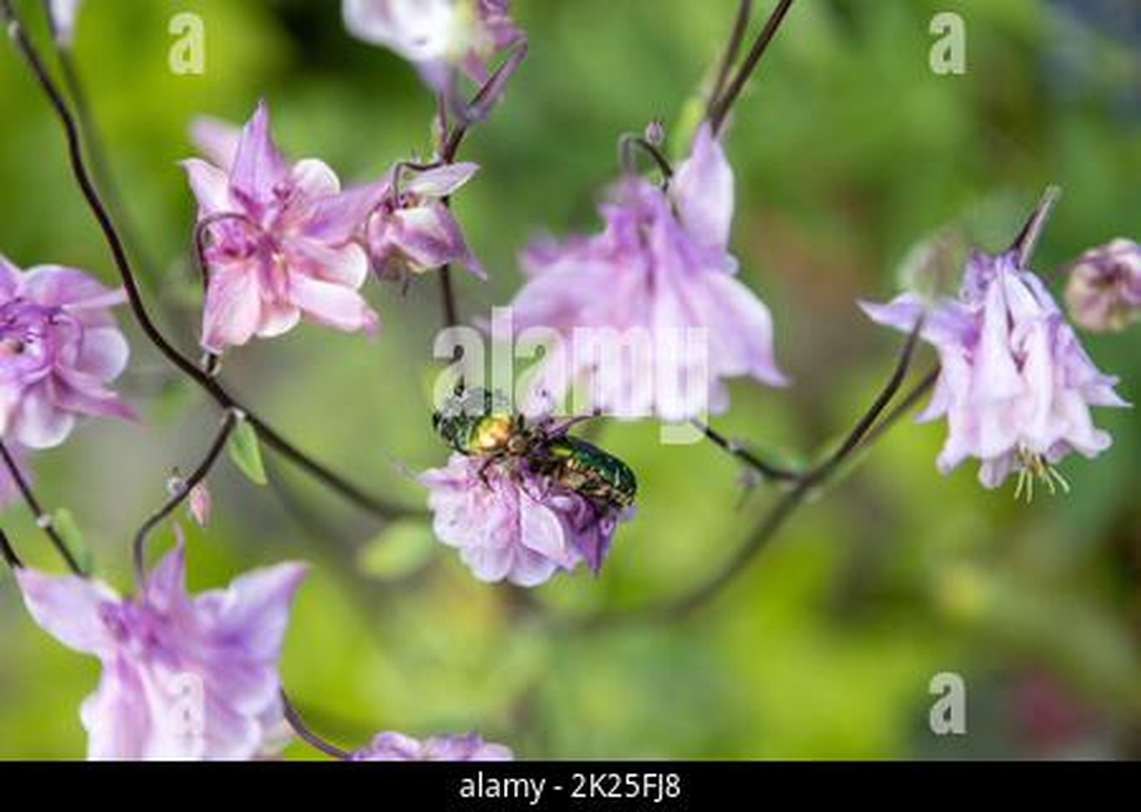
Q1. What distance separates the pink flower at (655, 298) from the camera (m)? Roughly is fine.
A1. 0.34 metres or so.

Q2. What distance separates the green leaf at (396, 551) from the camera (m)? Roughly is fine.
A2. 0.46 metres or so.

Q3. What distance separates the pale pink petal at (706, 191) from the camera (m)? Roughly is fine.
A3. 0.35 metres or so.

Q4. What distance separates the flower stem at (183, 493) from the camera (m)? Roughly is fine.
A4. 0.36 metres or so.

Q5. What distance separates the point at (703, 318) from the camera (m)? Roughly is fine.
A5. 0.34 metres or so.

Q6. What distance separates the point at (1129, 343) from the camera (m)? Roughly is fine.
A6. 0.57 metres or so.

